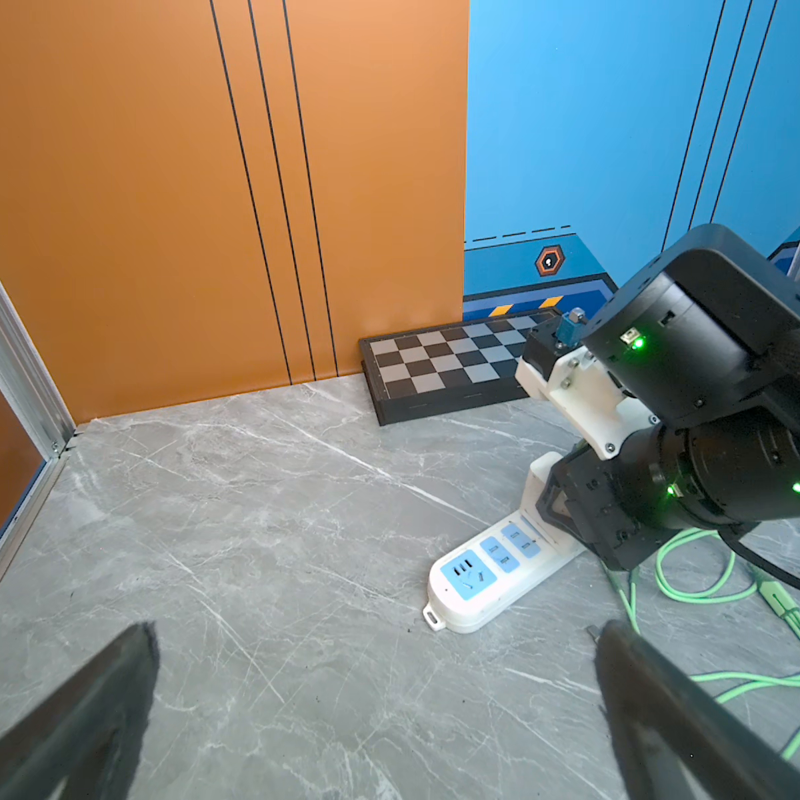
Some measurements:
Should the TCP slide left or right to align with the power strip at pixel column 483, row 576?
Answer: Right, that's it.
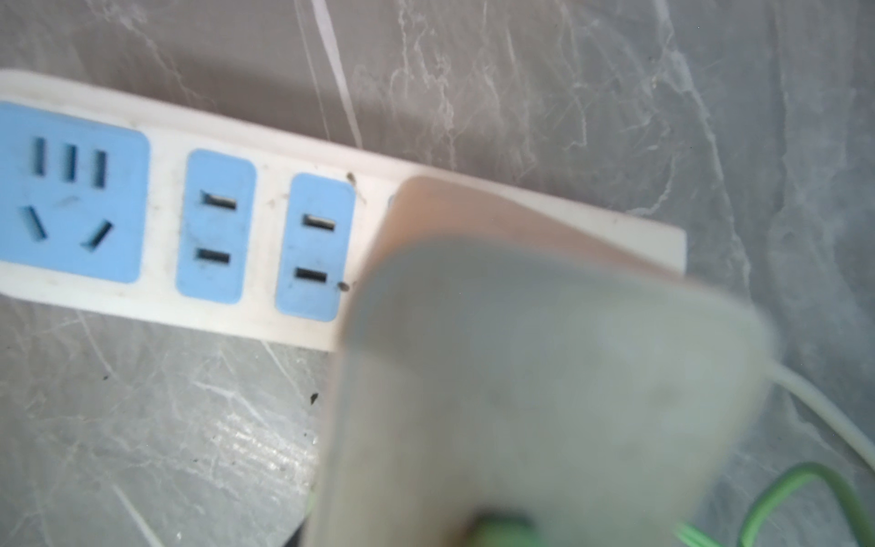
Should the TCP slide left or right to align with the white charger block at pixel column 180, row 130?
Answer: Left, that's it.
